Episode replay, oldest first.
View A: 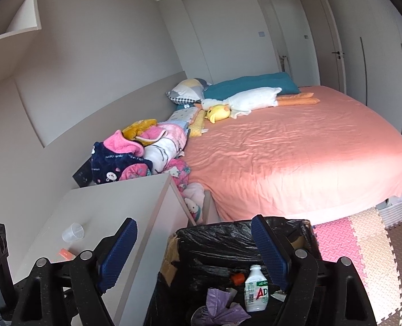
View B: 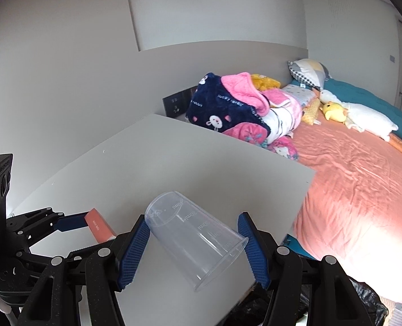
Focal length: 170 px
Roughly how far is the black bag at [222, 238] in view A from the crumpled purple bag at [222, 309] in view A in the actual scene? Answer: 7.8 inches
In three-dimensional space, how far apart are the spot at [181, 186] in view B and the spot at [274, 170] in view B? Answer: 6.3 inches
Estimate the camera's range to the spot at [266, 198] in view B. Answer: 9.4 inches
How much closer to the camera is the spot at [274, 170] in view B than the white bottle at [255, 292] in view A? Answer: 2.6 inches
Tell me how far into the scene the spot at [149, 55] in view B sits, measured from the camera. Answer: 17.7 inches
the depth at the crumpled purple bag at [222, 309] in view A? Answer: 12.5 inches
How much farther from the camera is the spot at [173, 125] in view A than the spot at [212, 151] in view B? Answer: 29.7 inches
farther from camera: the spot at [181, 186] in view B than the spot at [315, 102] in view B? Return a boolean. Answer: false
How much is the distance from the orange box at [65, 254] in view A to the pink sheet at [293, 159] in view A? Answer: 37.9 inches
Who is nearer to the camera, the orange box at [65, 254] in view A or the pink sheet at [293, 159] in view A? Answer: the orange box
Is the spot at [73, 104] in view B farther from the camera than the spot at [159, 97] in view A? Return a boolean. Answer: false
